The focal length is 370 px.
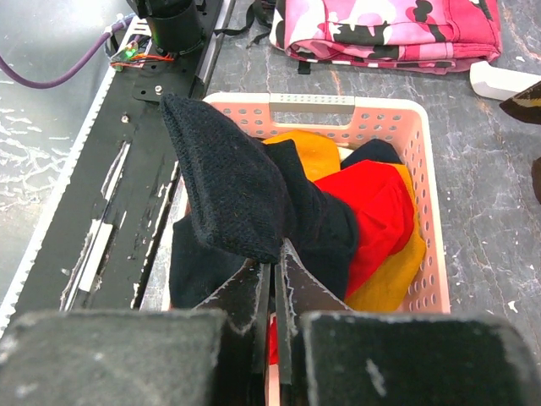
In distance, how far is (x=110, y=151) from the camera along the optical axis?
42.0 cm

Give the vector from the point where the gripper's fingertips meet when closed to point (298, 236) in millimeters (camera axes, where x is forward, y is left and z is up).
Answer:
(25, -12, 1)

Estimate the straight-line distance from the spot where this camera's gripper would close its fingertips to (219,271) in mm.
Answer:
153

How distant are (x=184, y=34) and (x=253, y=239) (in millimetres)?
399

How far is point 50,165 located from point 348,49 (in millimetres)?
372

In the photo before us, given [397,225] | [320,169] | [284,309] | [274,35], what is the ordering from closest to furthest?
1. [284,309]
2. [397,225]
3. [320,169]
4. [274,35]

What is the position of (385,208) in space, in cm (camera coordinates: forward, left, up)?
(30.7, -9.7, -0.5)

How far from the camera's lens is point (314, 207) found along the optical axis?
0.601ft

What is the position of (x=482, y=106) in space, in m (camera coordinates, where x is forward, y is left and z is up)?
(0.428, -0.253, 0.115)

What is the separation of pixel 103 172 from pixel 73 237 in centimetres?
7.7

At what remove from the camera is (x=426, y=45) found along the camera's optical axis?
16.78 inches

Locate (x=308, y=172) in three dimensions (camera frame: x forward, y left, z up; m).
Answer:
(0.354, -0.038, 0.030)

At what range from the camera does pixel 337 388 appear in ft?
0.099

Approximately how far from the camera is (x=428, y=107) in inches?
16.92

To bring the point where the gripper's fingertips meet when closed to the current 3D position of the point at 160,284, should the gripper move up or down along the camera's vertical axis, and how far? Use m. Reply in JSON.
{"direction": "down", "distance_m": 0.063}

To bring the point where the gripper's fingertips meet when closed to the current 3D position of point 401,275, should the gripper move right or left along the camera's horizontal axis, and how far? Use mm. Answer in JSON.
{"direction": "right", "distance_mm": 106}

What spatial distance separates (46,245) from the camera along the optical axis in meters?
0.380

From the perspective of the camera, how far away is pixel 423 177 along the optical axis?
1.034 feet

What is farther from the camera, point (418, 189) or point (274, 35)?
point (274, 35)

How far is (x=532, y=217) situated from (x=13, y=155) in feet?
1.890

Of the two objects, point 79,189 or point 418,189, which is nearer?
point 418,189

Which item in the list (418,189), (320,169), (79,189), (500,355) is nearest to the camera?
(500,355)

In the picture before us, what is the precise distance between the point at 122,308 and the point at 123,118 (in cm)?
21.8

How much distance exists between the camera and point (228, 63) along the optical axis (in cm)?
47.0

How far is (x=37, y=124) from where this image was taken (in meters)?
0.440

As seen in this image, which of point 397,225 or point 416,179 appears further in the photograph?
point 416,179

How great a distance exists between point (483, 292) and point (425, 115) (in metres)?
0.178
